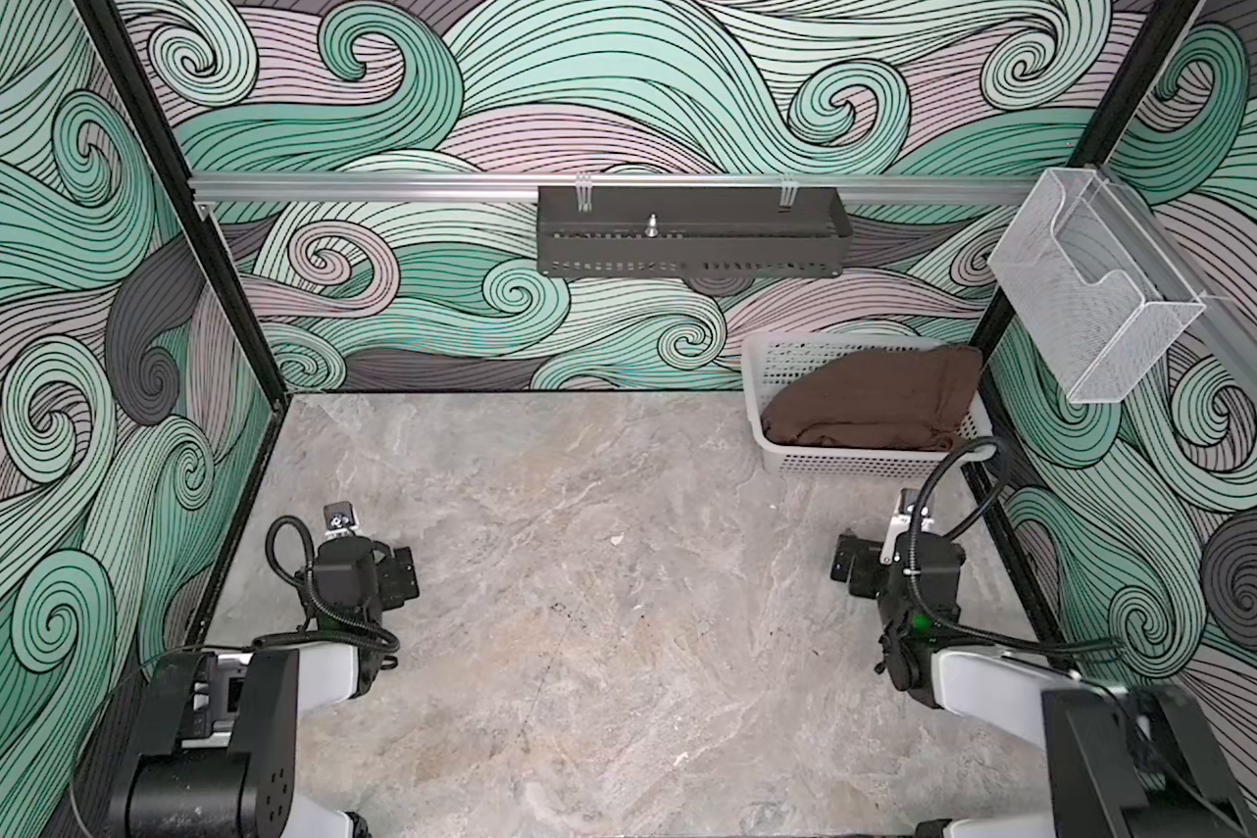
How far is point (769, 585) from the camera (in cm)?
100.4
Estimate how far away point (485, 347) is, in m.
1.234
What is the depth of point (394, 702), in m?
0.892
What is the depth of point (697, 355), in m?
1.247
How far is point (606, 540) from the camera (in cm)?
105.4
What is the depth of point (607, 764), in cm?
84.6
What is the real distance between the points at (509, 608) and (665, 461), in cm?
35.7
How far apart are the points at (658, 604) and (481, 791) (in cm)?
32.9
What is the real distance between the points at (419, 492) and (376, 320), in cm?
29.8
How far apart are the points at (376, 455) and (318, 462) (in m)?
0.092
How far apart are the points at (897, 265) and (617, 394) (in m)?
0.493
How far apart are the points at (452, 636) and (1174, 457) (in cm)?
90.8
